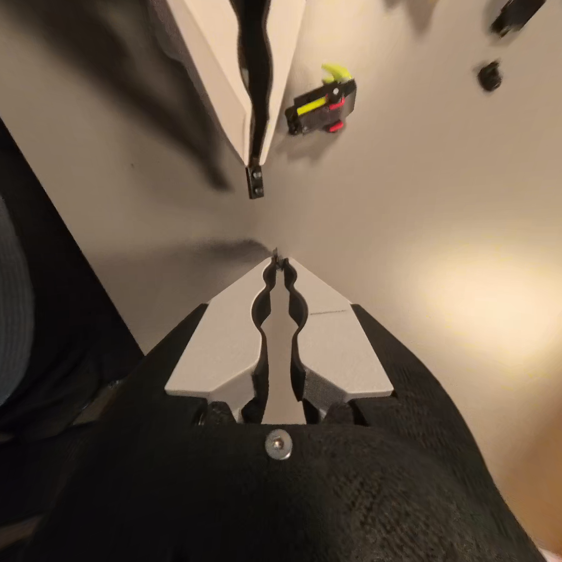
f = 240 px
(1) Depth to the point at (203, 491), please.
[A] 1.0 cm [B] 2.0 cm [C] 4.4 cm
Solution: C
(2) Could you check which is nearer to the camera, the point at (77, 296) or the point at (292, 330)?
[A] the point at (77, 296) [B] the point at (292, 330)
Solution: B
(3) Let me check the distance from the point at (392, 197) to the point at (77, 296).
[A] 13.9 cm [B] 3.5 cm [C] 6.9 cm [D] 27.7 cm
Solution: D
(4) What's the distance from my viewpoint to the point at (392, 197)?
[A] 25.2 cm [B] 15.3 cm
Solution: B
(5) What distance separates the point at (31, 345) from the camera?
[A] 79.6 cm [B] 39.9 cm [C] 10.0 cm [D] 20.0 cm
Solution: D
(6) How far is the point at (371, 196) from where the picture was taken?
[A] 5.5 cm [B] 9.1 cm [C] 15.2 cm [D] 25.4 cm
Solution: C
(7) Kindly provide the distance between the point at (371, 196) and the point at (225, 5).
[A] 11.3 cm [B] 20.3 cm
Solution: A
